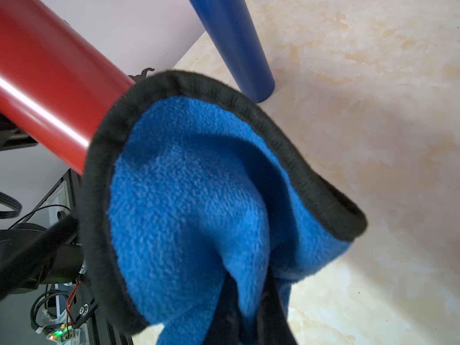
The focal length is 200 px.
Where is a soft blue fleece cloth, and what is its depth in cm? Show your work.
Location: (208, 213)
Edge pixels: (126, 143), (259, 302)
Apparent size = sqrt((259 - 126)**2 + (302 - 143)**2) = 207 px
Actual size ~ 6.6 cm
Depth = focal length * actual size / apparent size = 200 * 6.6 / 207 = 6.4 cm
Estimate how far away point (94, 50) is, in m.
0.123
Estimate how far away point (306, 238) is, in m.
0.075
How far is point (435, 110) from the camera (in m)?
0.289
